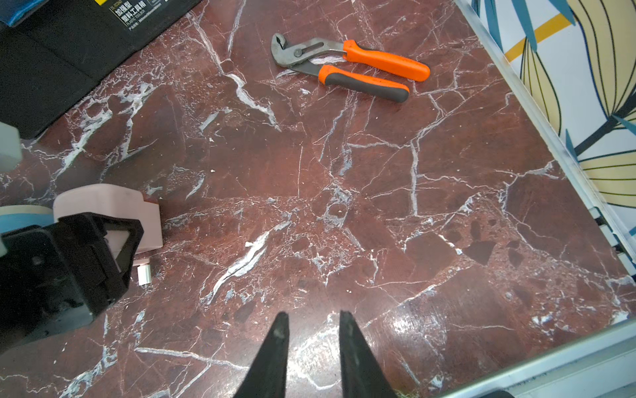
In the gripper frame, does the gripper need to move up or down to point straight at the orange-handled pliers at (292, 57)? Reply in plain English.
In the gripper frame, the vertical direction toward the orange-handled pliers at (292, 57) is up.
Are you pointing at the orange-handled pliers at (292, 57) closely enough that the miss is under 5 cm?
No.
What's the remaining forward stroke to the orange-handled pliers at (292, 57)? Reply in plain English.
The forward offset of the orange-handled pliers at (292, 57) from the gripper's fingertips along the gripper's axis is 0.269 m.
